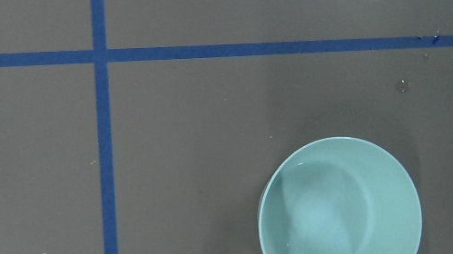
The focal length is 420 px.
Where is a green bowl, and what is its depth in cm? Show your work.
Pixel: (340, 220)
Edges: (259, 224), (421, 224)
Size in pixels = 421 - 259 = 162 px
Real size: about 12.3 cm
Distance from the camera = focal length * real size / size in pixels = 420 * 12.3 / 162 = 31.9 cm
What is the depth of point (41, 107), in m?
0.318
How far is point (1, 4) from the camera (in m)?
0.318
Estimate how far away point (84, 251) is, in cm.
31.8
